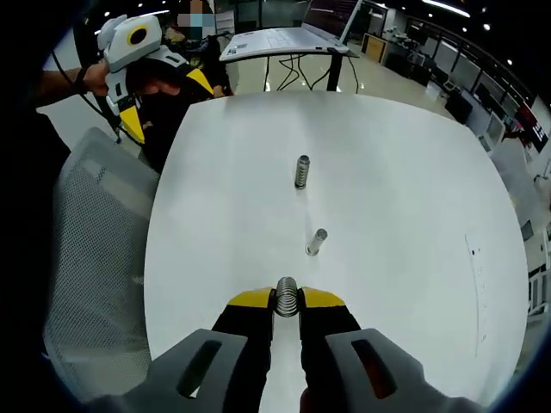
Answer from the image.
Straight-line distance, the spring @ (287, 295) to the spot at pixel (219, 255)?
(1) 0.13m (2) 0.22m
1
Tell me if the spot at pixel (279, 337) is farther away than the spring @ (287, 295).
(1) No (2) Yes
2
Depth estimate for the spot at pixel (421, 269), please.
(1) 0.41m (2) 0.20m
2
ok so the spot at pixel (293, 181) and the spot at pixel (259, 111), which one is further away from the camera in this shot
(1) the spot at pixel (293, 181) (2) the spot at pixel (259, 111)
2
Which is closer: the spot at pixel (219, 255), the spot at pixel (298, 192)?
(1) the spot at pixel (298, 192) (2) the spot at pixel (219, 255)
2
